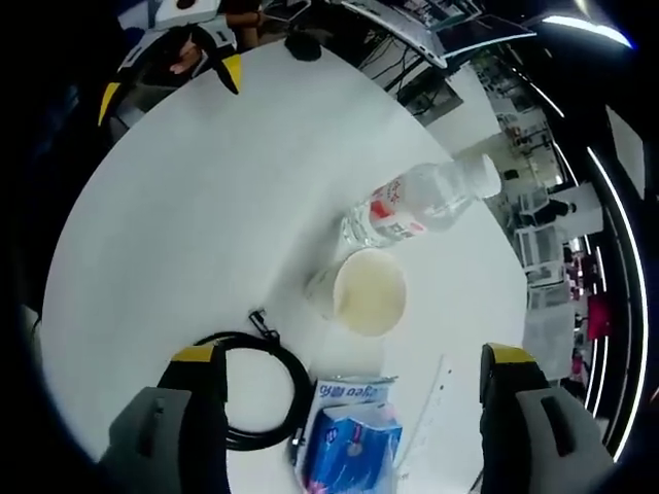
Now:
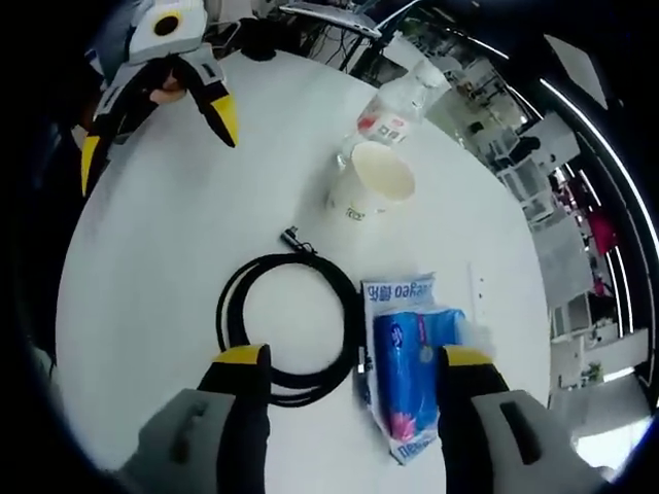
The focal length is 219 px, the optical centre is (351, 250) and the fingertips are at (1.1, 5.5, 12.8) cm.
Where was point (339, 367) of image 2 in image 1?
[278, 433]
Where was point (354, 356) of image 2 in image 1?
[293, 431]
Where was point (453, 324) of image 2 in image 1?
[386, 441]
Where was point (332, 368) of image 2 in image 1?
[271, 433]
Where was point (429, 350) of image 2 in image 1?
[359, 446]
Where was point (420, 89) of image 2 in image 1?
[452, 200]
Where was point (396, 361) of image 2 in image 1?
[324, 452]
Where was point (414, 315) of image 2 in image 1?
[354, 423]
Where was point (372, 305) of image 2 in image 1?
[321, 399]
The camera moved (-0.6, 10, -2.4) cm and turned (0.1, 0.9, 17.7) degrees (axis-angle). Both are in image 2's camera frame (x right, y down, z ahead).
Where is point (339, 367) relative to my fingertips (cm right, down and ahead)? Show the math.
Same point in image 1: (278, 433)
Lens distortion: too large to triangulate
Depth ~ 18.2 cm
Right of the camera ~ -1.2 cm
Down from the camera ~ 10.9 cm
Offset = (right, down, depth) - fingertips = (-1.2, 10.9, 18.2) - (1.1, 5.5, 12.8) = (-2.3, 5.4, 5.4) cm
If I closed now, would that point be between the fingertips? no
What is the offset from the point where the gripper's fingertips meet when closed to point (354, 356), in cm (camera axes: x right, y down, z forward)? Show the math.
Same point in image 1: (293, 431)
Lens distortion: too large to triangulate
Depth ~ 19.0 cm
Right of the camera ~ 0.3 cm
Down from the camera ~ 10.1 cm
Offset = (right, down, depth) - fingertips = (0.3, 10.1, 19.0) - (1.1, 5.5, 12.8) = (-0.8, 4.6, 6.2) cm
If I closed now, would that point be between the fingertips? no
